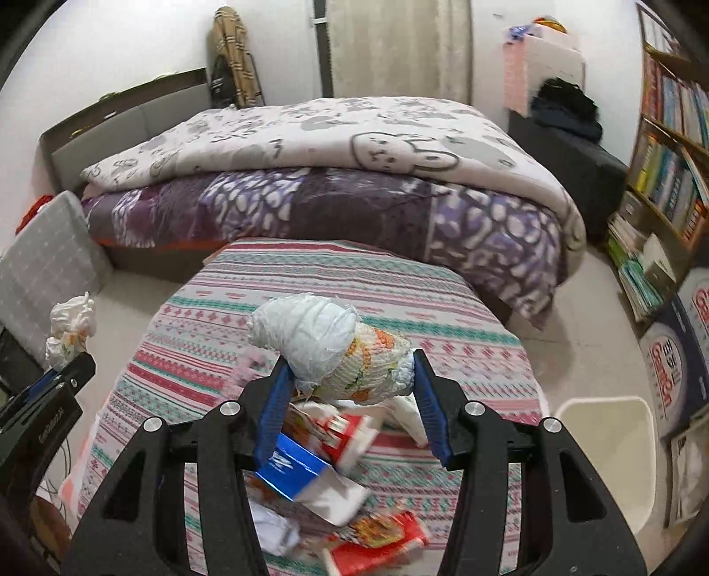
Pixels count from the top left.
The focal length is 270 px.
### Give me the range from the camera to the striped blanket at (465,301). No need to be exact. Reply in plain English.
I'd estimate 0.39 m.

### Give me the range from the camera to the spot at (380,306). No need to be exact. Reply in plain English.
I'd estimate 0.38 m.

### Give me the range from the camera to the spot at (461,383). No need to be exact. Reply in plain English.
I'd estimate 0.29 m.

### Give me the range from the camera to the spot at (501,243). No need to be exact. Reply in plain English.
I'd estimate 0.41 m.

### Give me the range from the camera to the spot at (291,103). No need to be exact. Reply in plain English.
I'd estimate 2.13 m.

### Give me the range from the camera to the spot at (466,385). No need to be exact. Reply in plain English.
I'd estimate 0.29 m.

### The spot at (513,122) and the spot at (376,237): which is further from the camera? Reply in plain English.
Farther: the spot at (513,122)

### Could you work out the distance between the striped blanket at (465,301) and the spot at (513,122)? No need to be exact. Reply in plain English.
Somewhere around 2.09 m.

